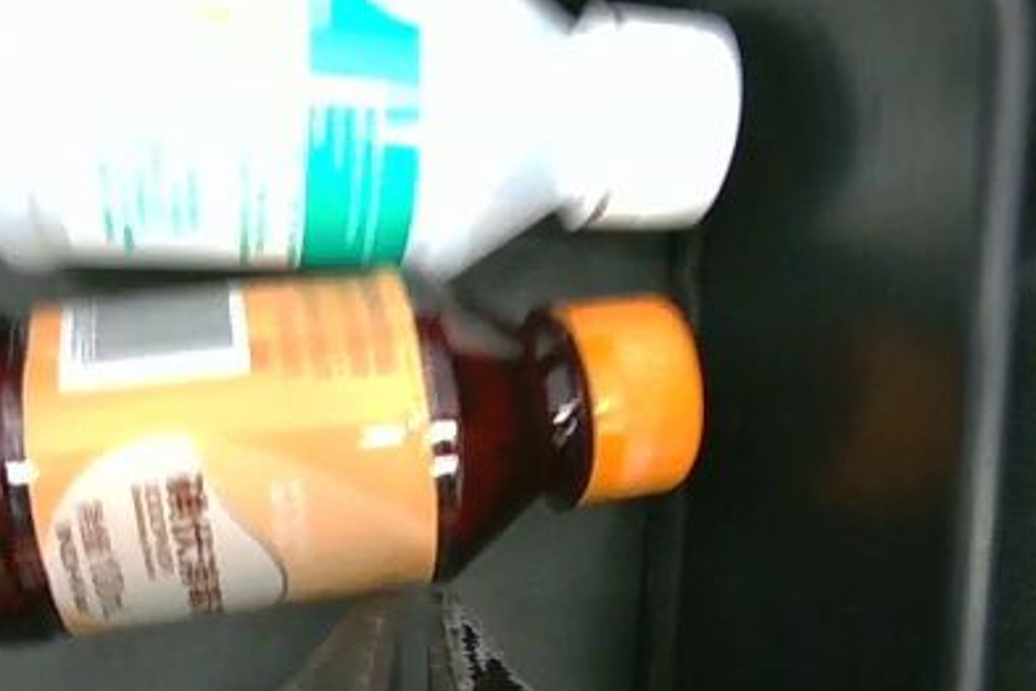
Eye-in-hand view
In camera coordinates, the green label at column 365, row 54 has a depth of 12.2 cm.
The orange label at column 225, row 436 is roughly 4.6 cm across.
